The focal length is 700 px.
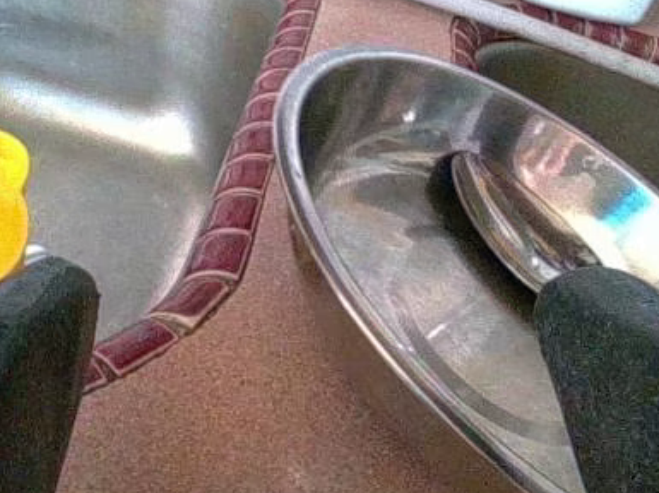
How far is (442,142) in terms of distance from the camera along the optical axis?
228mm

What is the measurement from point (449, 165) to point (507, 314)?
0.054 meters

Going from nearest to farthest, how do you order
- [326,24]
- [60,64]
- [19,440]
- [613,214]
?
[19,440] < [613,214] < [326,24] < [60,64]

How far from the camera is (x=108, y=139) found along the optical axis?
0.415 metres

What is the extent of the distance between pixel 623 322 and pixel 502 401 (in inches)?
3.48

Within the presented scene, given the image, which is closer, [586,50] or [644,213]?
[644,213]

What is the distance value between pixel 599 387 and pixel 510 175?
15.0cm

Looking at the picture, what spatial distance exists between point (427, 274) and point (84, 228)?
24.1 cm

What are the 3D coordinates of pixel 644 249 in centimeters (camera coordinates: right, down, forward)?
(9.7, 0.1, 22.4)

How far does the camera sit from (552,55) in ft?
1.179

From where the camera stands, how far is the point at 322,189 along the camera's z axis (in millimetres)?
200

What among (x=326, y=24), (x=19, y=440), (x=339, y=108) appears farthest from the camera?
(x=326, y=24)

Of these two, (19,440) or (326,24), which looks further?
(326,24)

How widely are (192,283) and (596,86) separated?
0.276 metres

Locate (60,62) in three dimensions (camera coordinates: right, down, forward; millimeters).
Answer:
(-163, -111, 405)

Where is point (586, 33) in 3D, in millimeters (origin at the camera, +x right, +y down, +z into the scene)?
(134, -112, 380)

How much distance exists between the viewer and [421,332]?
17.9cm

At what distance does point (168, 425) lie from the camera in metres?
0.143

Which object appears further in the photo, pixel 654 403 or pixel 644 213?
pixel 644 213

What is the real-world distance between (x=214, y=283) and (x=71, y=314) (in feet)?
0.296

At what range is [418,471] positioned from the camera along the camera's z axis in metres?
0.155

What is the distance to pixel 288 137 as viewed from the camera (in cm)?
17.0

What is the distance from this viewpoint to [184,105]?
398 millimetres
